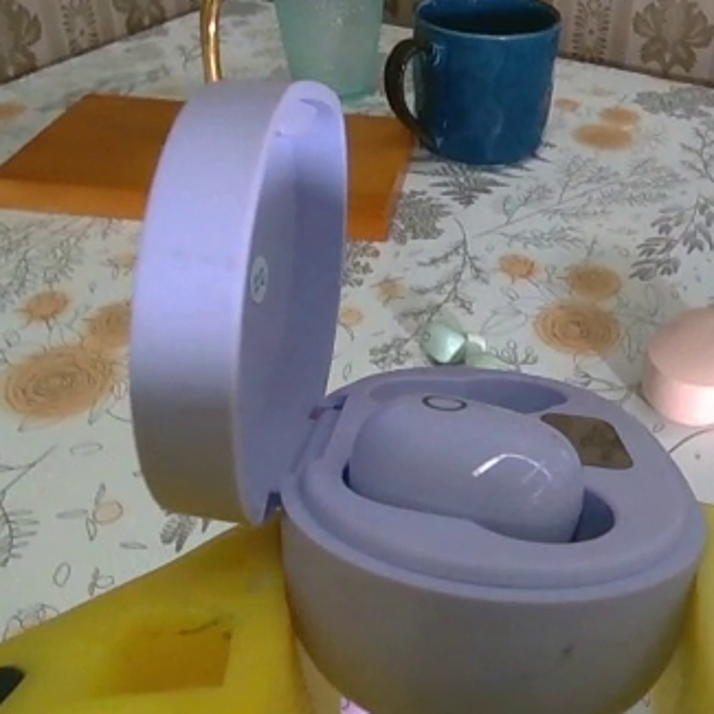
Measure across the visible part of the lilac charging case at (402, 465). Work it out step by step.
Actual span ≈ 5.5 cm
Edges: (149, 194), (628, 706)
Span in pixels = √((628 - 149)² + (706 - 194)²) = 701 px
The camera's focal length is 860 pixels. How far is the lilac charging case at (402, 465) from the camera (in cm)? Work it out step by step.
Distance = focal length × actual span / span in pixels = 860 × 5.5 / 701 = 6.7 cm
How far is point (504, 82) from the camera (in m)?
0.491
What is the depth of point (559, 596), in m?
0.063
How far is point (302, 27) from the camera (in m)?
0.567
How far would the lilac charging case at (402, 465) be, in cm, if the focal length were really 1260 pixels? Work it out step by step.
Distance = focal length × actual span / span in pixels = 1260 × 5.5 / 701 = 9.9 cm
